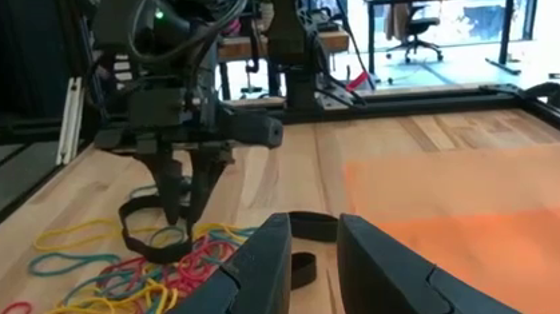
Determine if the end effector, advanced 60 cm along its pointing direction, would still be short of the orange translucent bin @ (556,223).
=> No.
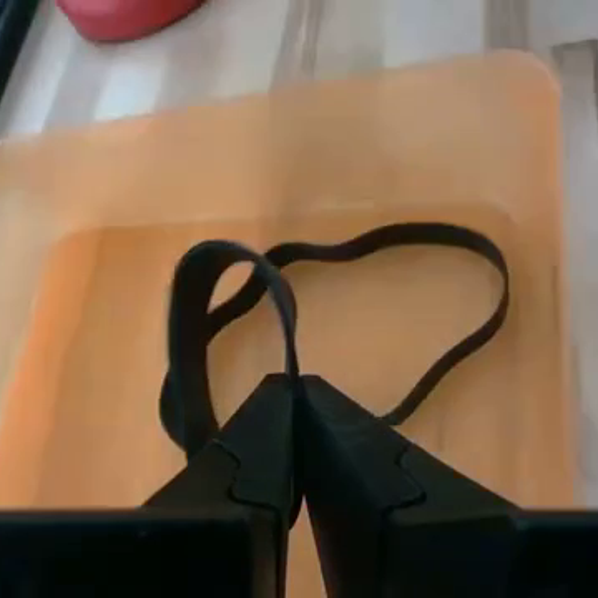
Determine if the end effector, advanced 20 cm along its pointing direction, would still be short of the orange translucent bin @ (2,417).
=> No.
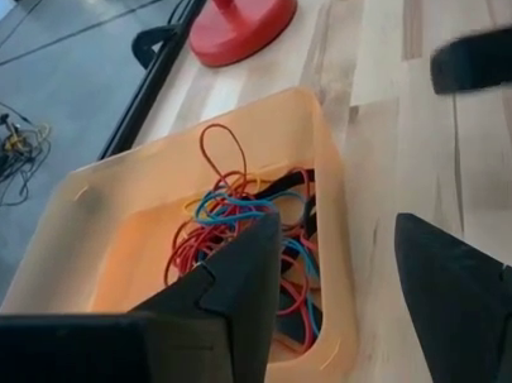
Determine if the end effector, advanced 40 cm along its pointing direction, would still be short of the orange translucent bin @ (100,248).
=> No.
